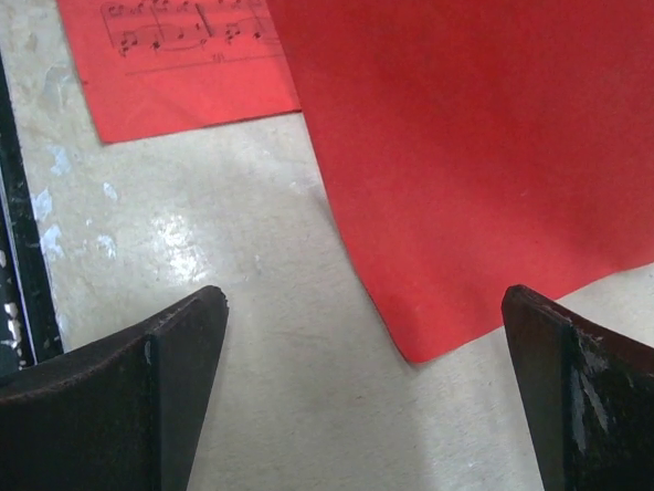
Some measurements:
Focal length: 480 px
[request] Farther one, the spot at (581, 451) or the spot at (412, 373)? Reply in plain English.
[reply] It would be the spot at (412, 373).
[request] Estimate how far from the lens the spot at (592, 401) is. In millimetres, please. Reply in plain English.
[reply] Close to 88 millimeters.
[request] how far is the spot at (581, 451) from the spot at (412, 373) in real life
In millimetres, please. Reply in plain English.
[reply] Close to 80 millimeters.
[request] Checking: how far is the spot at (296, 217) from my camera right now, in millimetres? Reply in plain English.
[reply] 186 millimeters.
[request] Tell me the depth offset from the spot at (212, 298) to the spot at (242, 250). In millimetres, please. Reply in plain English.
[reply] The spot at (242, 250) is 34 millimeters farther back.
